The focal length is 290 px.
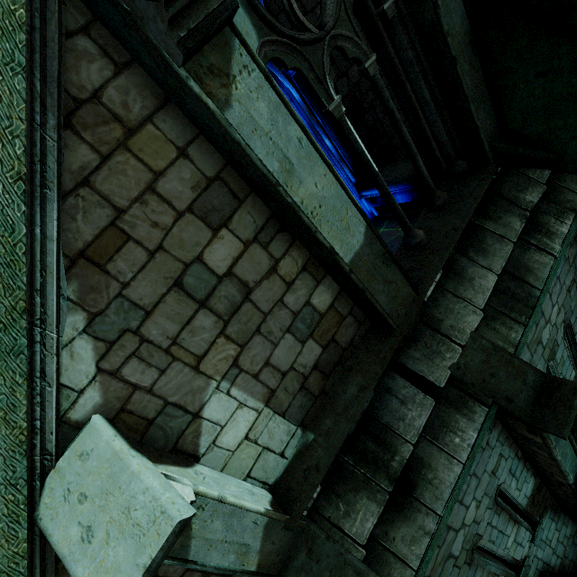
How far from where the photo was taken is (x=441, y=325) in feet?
13.1

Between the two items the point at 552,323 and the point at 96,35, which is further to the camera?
the point at 552,323

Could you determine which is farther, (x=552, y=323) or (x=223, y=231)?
(x=552, y=323)

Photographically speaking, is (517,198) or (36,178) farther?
(517,198)

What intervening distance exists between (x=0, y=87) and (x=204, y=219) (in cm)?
147

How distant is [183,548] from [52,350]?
2.05 metres

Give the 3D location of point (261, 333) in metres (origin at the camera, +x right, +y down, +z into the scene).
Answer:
(-0.29, 0.49, 3.20)

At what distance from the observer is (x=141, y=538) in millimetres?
1988

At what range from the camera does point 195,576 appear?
123 inches

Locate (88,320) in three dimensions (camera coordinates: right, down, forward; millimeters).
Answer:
(-1613, 258, 2330)

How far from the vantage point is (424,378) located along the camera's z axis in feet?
12.4

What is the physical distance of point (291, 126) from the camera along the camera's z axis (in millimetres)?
2600

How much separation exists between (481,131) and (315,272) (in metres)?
3.44

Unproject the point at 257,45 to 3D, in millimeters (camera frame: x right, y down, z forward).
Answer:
(-299, -2332, 2770)

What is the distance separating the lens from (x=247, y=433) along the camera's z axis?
325cm

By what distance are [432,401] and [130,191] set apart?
407 centimetres

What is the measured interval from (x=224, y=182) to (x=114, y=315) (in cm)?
153

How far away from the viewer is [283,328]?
11.0 ft

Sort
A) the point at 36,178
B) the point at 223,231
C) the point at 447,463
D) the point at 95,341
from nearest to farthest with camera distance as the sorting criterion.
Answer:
the point at 36,178, the point at 95,341, the point at 223,231, the point at 447,463

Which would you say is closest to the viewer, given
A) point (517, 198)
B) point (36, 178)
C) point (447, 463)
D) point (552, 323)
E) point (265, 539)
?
point (36, 178)

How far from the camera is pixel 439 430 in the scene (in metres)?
3.60

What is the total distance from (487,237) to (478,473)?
139 inches

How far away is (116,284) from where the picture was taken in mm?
2391
